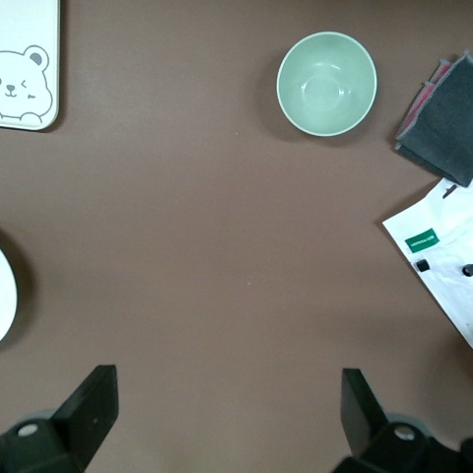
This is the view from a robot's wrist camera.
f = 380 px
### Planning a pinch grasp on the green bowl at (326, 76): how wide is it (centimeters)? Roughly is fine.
12 centimeters

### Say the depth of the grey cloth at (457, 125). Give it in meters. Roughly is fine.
0.50 meters

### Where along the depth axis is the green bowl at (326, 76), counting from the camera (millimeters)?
496 millimeters

